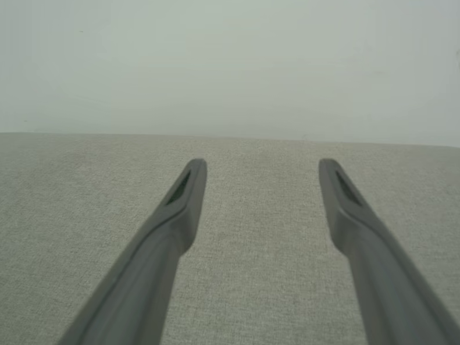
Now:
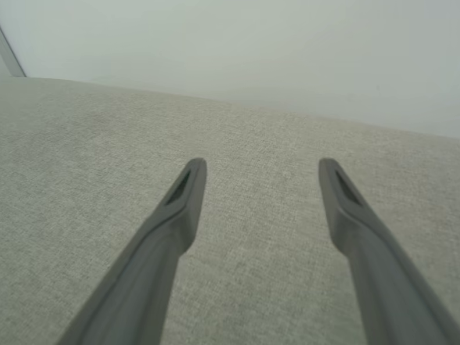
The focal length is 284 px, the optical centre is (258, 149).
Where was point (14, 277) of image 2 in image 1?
[66, 237]
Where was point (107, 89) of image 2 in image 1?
[69, 136]
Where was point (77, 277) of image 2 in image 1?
[104, 229]
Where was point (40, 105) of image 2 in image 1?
[20, 152]
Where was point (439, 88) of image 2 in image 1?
[305, 111]
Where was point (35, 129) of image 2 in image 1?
[29, 168]
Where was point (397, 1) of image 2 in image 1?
[269, 60]
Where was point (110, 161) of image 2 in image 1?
[98, 178]
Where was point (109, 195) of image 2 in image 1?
[106, 194]
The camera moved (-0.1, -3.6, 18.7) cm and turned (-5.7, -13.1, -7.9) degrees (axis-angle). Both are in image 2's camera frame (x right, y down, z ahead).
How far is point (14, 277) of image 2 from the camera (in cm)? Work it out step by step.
In image 1: (66, 237)
Lens distortion: too large to triangulate
Depth ≈ 15.5 cm
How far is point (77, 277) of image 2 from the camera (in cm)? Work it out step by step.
In image 1: (104, 229)
Lens distortion: small
Corrected for the turn = (104, 229) rotated by (5.7, 13.1, 7.9) degrees = (175, 178)
Parallax in y = 178 − 277 = -99 px
Pixels from centre = 178 − 149 = 29 px
Depth = (focal length × move down − pixels from centre × move ahead) / parallax = (284 × (-3.6) − 29 × 18.7) / (-99) = (-1022.4 − 542.3) / (-99) = -1564.7 / (-99) = 15.8 cm
